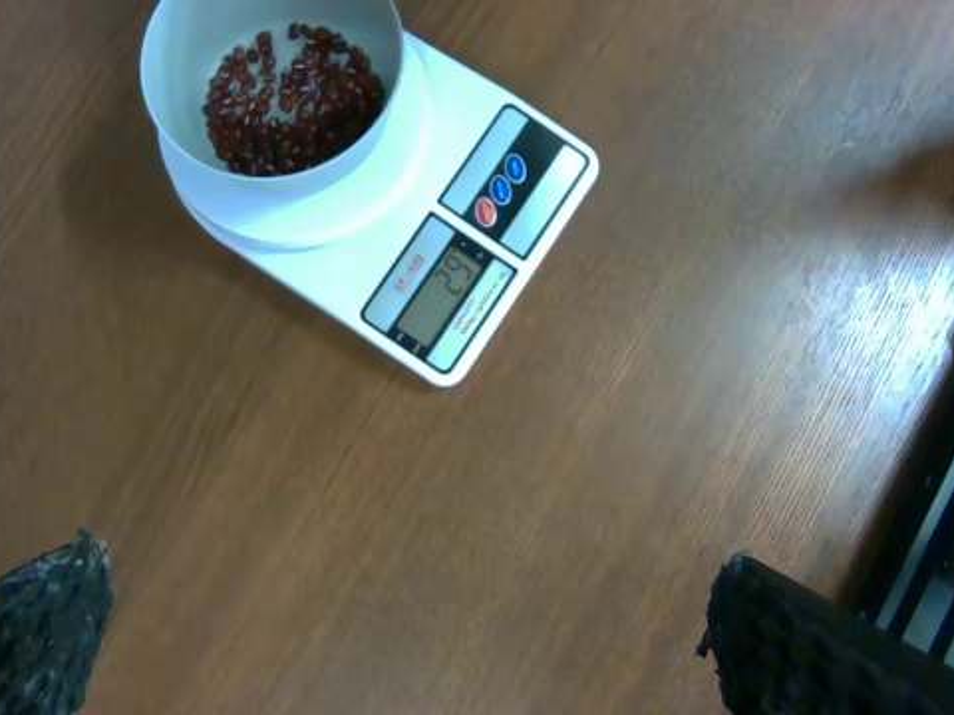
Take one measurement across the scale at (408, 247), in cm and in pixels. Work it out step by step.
Actual size ≈ 15.2 cm
Edge pixels: (292, 288), (446, 56)
Size in pixels = √((446 − 292)² + (288 − 56)²) = 278 px
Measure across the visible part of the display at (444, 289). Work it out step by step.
Actual size ≈ 5.1 cm
Edge pixels: (412, 336), (468, 256)
Size in pixels = √((468 − 412)² + (336 − 256)²) = 98 px
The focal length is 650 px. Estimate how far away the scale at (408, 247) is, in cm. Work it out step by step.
Depth = focal length × actual size / size in pixels = 650 × 15.2 / 278 = 35.5 cm
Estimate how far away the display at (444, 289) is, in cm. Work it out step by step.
Depth = focal length × actual size / size in pixels = 650 × 5.1 / 98 = 33.8 cm
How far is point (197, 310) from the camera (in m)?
0.359
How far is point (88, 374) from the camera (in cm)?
35.7
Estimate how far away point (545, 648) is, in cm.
32.2
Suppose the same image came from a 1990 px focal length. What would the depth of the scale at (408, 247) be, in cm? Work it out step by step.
Depth = focal length × actual size / size in pixels = 1990 × 15.2 / 278 = 108.8 cm
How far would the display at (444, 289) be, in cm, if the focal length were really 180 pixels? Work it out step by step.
Depth = focal length × actual size / size in pixels = 180 × 5.1 / 98 = 9.4 cm
